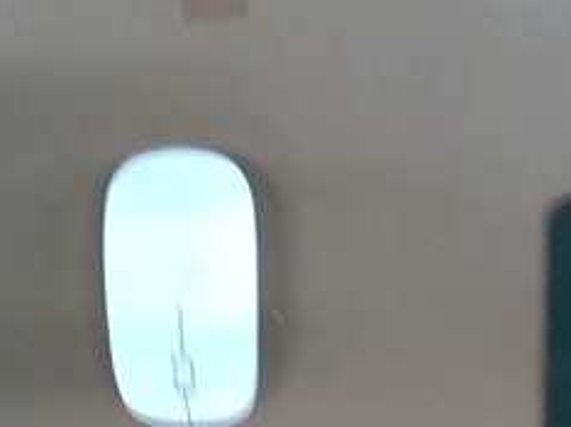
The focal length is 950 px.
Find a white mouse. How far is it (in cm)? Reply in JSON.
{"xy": [179, 223], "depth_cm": 36.3}
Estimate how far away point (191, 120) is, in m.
0.365
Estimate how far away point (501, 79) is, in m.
0.361
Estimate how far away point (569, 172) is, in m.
0.372
